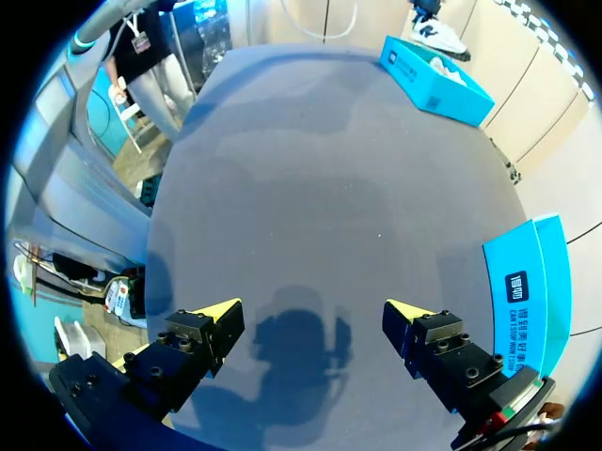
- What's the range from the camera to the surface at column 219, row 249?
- About 10.7 in.
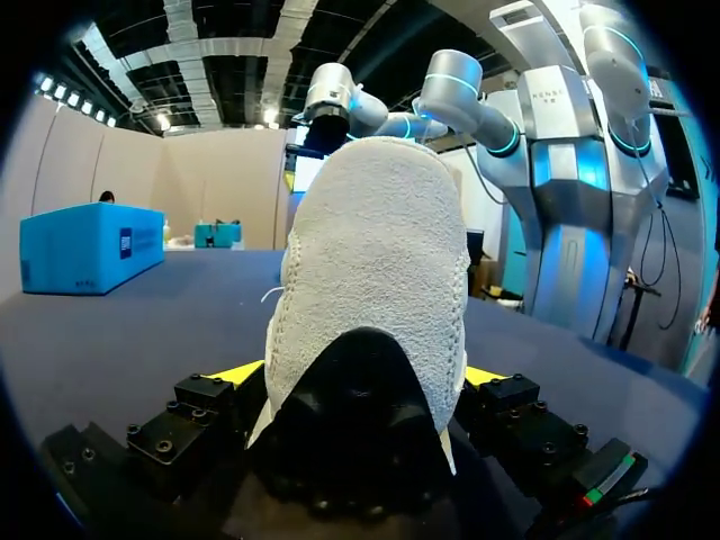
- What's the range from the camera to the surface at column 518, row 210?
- About 22.4 in.
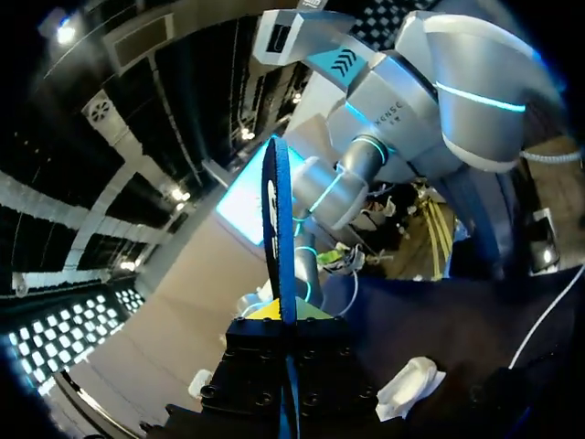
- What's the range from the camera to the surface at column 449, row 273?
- About 32.4 in.
